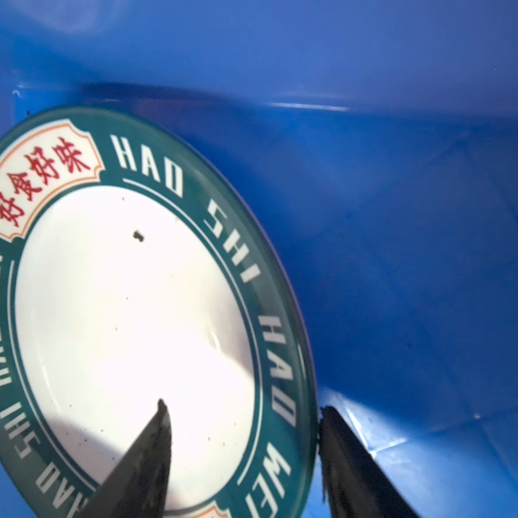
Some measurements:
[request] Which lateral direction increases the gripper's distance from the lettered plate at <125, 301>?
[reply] right
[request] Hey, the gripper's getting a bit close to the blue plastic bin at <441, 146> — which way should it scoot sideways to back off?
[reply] left
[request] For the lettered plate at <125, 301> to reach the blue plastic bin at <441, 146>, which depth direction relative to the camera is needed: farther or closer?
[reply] closer
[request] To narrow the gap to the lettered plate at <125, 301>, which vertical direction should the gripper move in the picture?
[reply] up
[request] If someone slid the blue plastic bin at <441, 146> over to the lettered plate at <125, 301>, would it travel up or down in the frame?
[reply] down
